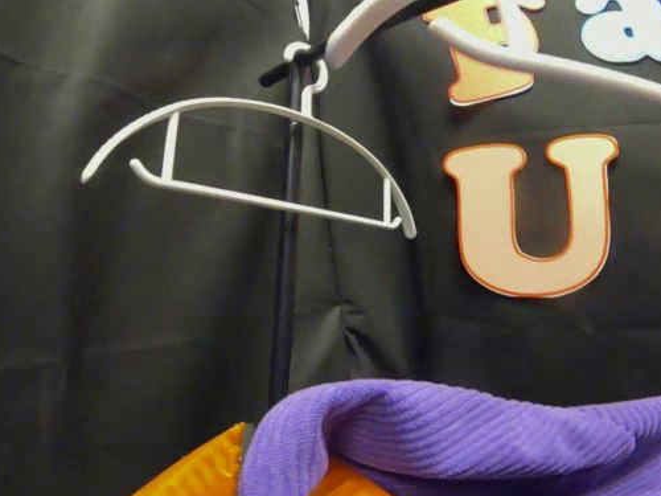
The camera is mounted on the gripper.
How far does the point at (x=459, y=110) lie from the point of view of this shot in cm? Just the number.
72.0
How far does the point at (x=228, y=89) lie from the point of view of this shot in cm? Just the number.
67.7
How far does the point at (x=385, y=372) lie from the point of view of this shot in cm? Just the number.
80.8
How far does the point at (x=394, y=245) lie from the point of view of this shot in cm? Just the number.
82.4
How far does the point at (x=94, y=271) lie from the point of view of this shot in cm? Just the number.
43.3
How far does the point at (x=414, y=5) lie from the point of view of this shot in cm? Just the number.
26.7
